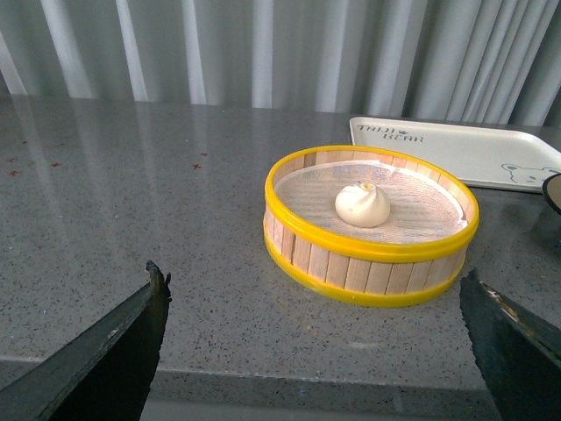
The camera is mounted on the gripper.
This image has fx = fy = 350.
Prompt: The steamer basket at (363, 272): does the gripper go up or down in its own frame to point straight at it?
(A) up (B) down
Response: B

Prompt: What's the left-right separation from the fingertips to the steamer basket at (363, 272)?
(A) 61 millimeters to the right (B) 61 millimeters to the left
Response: A

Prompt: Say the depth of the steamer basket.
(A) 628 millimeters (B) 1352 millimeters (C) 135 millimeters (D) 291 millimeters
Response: D

